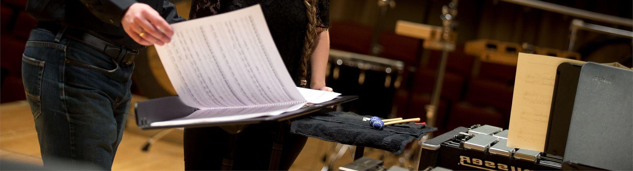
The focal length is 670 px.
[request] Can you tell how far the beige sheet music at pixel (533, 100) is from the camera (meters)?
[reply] ~1.66 meters
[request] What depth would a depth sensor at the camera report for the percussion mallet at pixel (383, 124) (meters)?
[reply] ~1.88 meters
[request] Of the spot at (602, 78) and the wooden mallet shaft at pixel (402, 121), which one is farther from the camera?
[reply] the wooden mallet shaft at pixel (402, 121)
